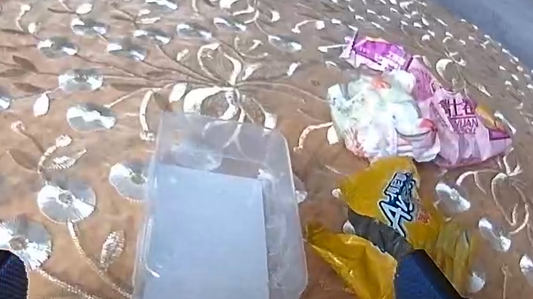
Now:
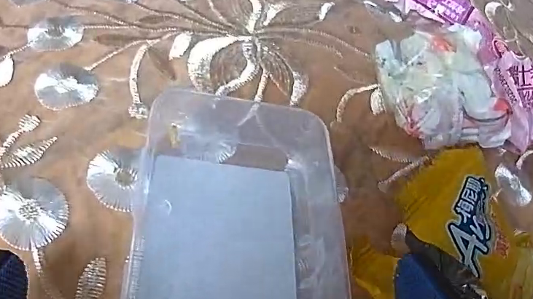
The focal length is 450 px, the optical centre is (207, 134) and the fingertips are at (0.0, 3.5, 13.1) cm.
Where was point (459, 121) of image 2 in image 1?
[394, 140]
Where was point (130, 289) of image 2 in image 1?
[142, 253]
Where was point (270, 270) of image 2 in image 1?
[248, 245]
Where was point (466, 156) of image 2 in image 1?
[398, 162]
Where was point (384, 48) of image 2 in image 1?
[334, 90]
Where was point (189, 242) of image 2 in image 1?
[186, 224]
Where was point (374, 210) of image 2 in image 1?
[328, 209]
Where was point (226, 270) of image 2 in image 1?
[214, 243]
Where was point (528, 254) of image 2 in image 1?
[455, 232]
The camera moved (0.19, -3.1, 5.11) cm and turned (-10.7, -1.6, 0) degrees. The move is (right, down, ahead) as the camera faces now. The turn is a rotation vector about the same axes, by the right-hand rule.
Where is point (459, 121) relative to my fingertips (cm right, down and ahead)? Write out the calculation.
In image 1: (394, 140)
Lens distortion: large, but it mostly cancels out here
Corrected for the turn = (394, 140) rotated by (10.7, 1.6, 0) degrees = (412, 55)
Shift in y = 55 - 121 = -66 px
Pixels from centre = 55 - 134 = -79 px
Depth = (focal length * move down - pixels from centre * move ahead) / shift = (450 * (-3.1) - (-79) * 5.11) / (-66) = (-1395 - (-403.69)) / (-66) = -991.31 / (-66) = 15.0 cm
Right of the camera ~ 9.5 cm
Down from the camera ~ -0.5 cm
Offset = (right, down, depth) - fingertips = (9.5, -0.5, 15.0) - (0.0, 3.5, 13.1) = (9.5, -4.0, 1.9) cm
Between the fingers? no
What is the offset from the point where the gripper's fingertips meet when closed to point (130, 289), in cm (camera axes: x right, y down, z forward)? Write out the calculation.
In image 1: (142, 253)
Lens distortion: small
Corrected for the turn = (142, 253) rotated by (10.7, 1.6, 0) degrees = (157, 166)
Shift in y = 166 - 289 = -123 px
Pixels from centre = 166 - 134 = 32 px
Depth = (focal length * move down - pixels from centre * move ahead) / shift = (450 * (-3.1) - 32 * 5.11) / (-123) = (-1395 - 163.52) / (-123) = -1558.52 / (-123) = 12.7 cm
Right of the camera ~ -2.3 cm
Down from the camera ~ 4.6 cm
Offset = (right, down, depth) - fingertips = (-2.3, 4.6, 12.7) - (0.0, 3.5, 13.1) = (-2.3, 1.1, -0.4) cm
Between the fingers? maybe
